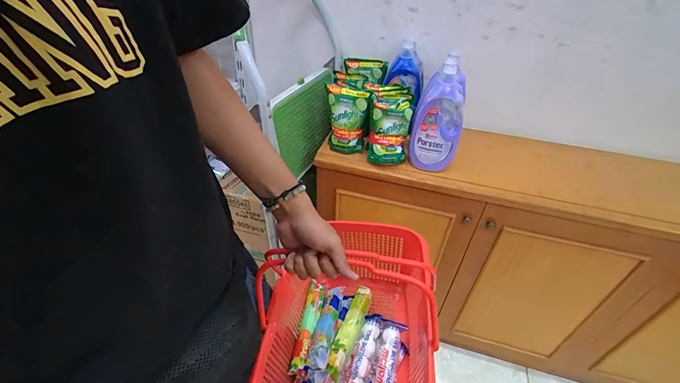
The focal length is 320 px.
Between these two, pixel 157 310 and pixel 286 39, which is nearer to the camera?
pixel 157 310

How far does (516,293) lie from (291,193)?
99.6cm

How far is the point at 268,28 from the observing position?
1191 millimetres

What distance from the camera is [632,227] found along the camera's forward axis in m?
0.81

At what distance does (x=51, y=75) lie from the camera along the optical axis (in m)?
0.18

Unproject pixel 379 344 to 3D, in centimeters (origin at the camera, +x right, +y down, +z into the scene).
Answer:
(8.5, 33.5, 70.6)

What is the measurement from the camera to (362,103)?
866 millimetres

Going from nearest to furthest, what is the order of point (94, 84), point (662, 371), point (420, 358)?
1. point (94, 84)
2. point (420, 358)
3. point (662, 371)

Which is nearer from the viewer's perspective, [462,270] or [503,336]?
[462,270]

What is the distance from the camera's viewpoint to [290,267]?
1.594 feet

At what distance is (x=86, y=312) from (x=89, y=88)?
180mm

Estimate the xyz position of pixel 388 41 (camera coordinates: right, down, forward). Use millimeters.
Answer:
(158, -487, 1047)

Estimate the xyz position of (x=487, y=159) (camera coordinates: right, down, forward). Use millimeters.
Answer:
(514, -109, 1120)

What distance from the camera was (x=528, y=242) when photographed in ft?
3.06

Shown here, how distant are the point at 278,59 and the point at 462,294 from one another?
3.713 ft

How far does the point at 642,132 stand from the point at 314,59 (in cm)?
123.3

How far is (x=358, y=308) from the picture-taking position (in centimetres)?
75.3

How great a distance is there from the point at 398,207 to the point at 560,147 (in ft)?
1.97

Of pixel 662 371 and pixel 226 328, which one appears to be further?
pixel 662 371

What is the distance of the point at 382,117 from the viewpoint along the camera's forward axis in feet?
2.75

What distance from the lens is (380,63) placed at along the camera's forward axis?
1.04 meters

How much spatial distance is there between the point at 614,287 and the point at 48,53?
4.263ft

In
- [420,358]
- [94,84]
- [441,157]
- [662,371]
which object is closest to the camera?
[94,84]
